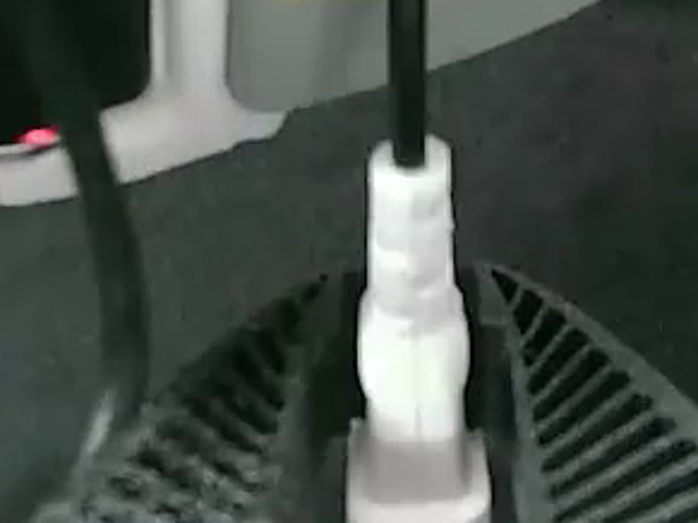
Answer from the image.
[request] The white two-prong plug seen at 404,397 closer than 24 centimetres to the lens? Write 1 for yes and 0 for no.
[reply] 1
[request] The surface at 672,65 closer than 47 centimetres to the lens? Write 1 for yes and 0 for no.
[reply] 1
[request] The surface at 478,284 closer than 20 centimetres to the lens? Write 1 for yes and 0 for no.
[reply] 1
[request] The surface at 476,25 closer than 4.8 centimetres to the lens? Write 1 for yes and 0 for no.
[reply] 0
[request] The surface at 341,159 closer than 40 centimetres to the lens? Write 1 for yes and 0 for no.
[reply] 1
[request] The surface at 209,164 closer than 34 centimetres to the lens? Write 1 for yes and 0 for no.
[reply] 1
